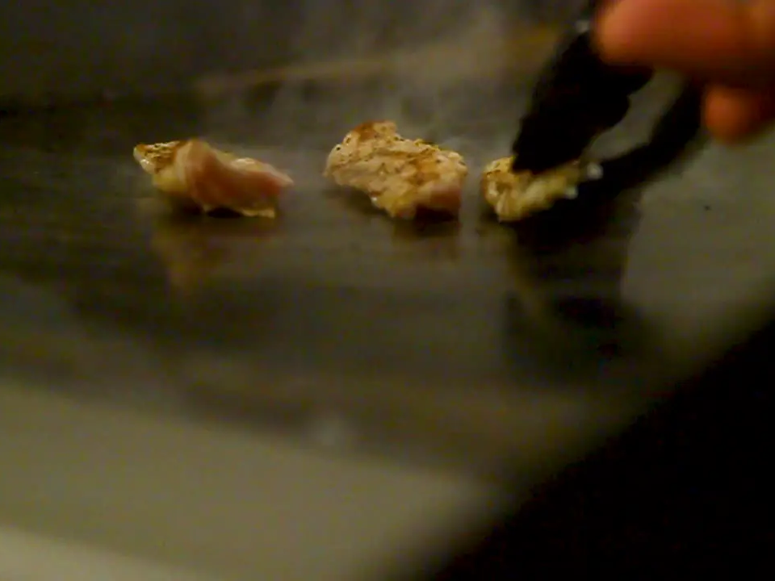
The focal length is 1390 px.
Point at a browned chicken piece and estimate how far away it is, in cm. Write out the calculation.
Location: (213, 177)
Edges: (132, 154), (279, 195)
Apparent size = √((279 - 132)² + (195 - 154)²) = 153 px
Physical size ≈ 5.0 cm
Distance from the camera = focal length · physical size / apparent size = 1390 · 5.0 / 153 = 45.4 cm
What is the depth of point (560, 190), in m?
0.43
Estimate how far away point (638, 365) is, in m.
0.32
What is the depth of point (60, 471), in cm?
27.8
